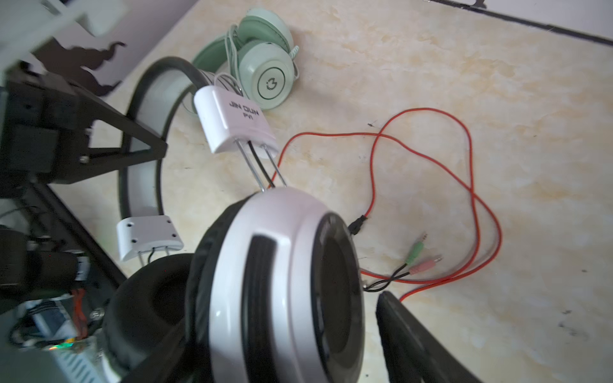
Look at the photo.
**Question:** Viewed from the camera, which direction does the mint-green headphones seen at (262, 67) move if it trades places with the ear cup seen at (145, 309): left or right? Return JSON.
**Answer:** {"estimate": "left"}

**Question:** Would pushing the mint-green headphones seen at (262, 67) toward the ear cup seen at (145, 309) send it rightward in this image? Return JSON.
**Answer:** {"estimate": "no"}

